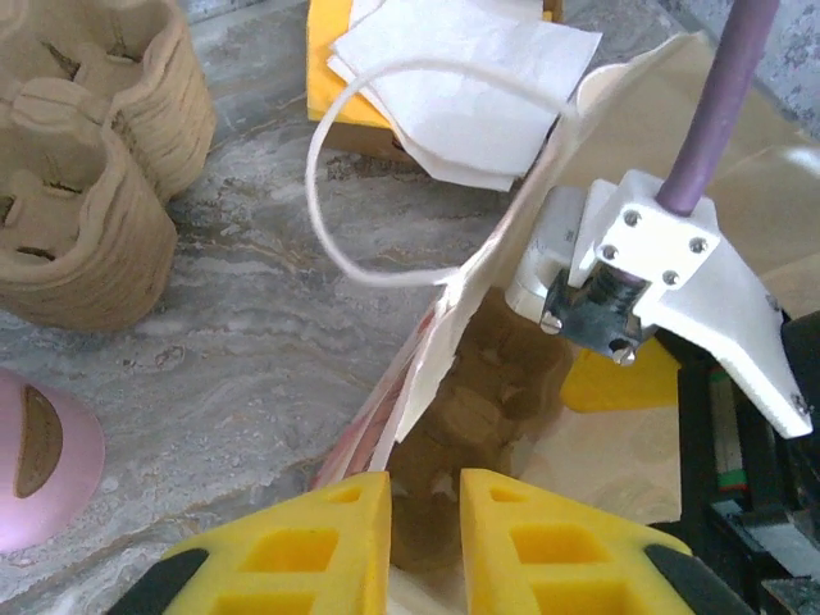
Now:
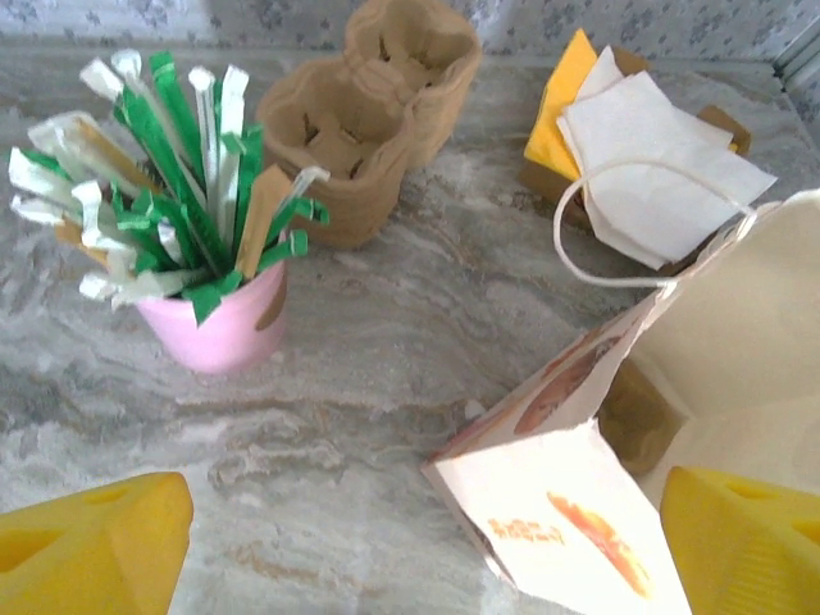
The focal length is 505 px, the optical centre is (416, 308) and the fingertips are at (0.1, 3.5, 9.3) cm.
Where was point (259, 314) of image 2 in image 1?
[16, 472]
